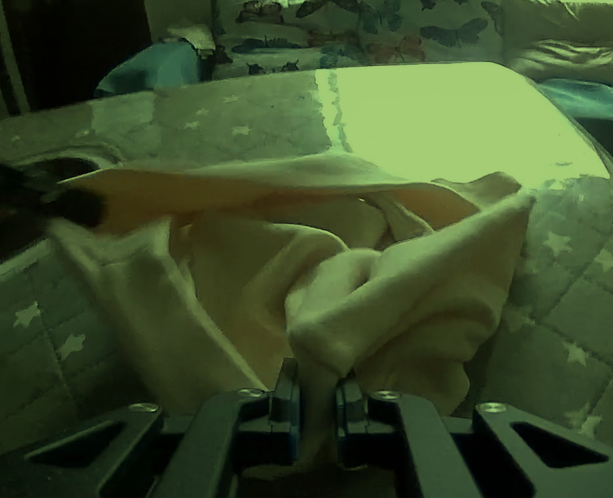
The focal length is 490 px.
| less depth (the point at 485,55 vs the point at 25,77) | point at 485,55 |
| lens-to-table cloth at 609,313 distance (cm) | 24.5 |
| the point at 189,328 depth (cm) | 15.8 |
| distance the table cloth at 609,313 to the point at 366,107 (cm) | 37.4 |
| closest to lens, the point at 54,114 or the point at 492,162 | point at 492,162 |
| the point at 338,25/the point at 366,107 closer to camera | point at 366,107 |
